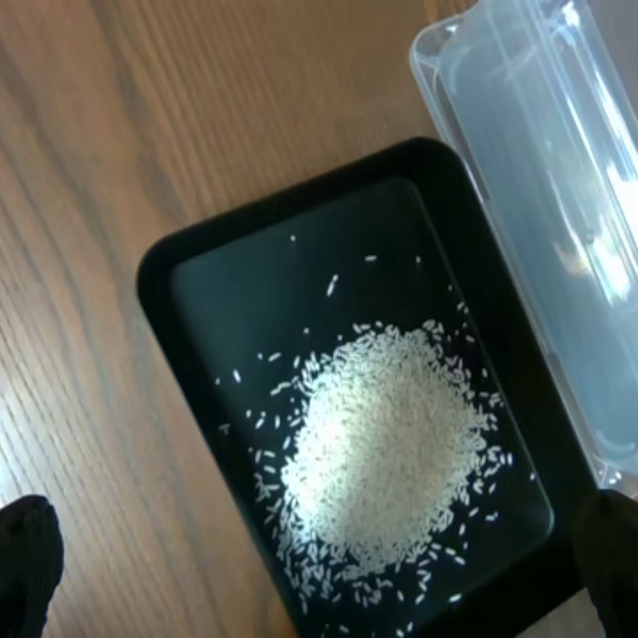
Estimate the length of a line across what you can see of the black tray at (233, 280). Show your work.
Physical size ≈ 19.0 cm
Edges: (228, 482), (540, 352)
Size in pixels = √((540 − 228)² + (482 − 352)²) = 338 px
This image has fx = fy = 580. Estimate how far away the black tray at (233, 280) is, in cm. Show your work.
Distance = focal length × physical size / size in pixels = 580 × 19.0 / 338 = 32.6 cm
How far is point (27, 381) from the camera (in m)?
0.283
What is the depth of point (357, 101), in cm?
33.4
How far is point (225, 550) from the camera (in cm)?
30.7
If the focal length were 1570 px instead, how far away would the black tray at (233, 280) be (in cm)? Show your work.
Distance = focal length × physical size / size in pixels = 1570 × 19.0 / 338 = 88.3 cm
